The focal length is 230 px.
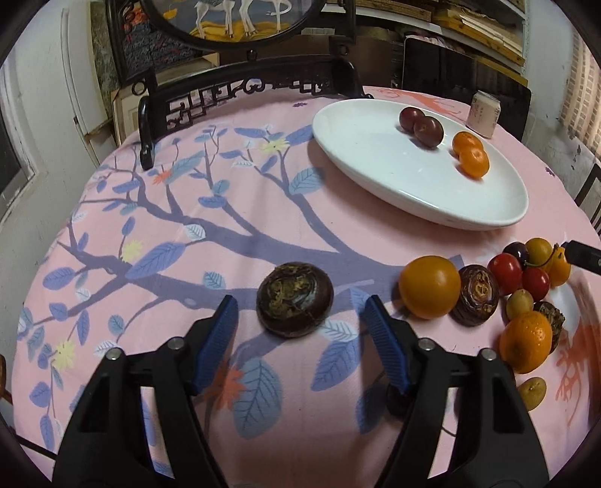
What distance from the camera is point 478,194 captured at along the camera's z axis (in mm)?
188

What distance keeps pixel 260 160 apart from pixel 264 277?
13.7cm

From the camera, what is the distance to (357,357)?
10.8cm

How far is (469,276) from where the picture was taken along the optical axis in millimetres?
115

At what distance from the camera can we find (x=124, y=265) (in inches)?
5.85

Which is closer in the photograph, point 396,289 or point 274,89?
point 396,289

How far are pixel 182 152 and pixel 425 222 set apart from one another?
28.9 centimetres

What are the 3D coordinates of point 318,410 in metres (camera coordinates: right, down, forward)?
(0.009, 0.084, 0.090)

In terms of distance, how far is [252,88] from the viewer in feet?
1.036

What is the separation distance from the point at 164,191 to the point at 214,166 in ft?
0.199

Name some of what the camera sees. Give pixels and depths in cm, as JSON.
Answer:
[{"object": "dark brown wrinkled fruit", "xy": [295, 298], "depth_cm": 10.7}, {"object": "small dark fruit", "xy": [396, 399], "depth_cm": 8.9}]

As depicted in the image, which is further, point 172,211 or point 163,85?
point 163,85

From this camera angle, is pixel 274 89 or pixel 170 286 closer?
pixel 170 286

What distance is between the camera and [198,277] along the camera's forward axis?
0.467 ft

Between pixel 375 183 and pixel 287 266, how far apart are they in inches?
3.19

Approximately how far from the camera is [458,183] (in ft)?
0.656

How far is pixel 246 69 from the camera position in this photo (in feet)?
0.922

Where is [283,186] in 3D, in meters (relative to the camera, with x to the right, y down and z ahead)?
(-0.015, -0.046, 0.198)
